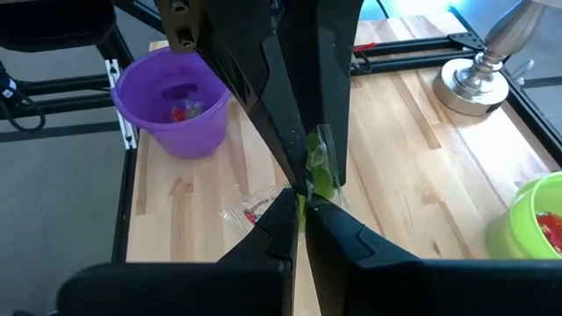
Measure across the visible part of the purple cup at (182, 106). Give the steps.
Real span ≈ 17.6 cm
Edges: (136, 60), (219, 143)
Span in pixels = √((219 - 136)² + (143 - 60)²) = 117 px
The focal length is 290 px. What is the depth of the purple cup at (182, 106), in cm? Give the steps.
Depth = focal length · real span / span in pixels = 290 · 17.6 / 117 = 43.6 cm
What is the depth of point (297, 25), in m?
0.099
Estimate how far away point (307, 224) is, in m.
0.096
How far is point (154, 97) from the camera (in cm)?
47.0
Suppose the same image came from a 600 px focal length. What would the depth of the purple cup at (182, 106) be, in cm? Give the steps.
Depth = focal length · real span / span in pixels = 600 · 17.6 / 117 = 90.3 cm
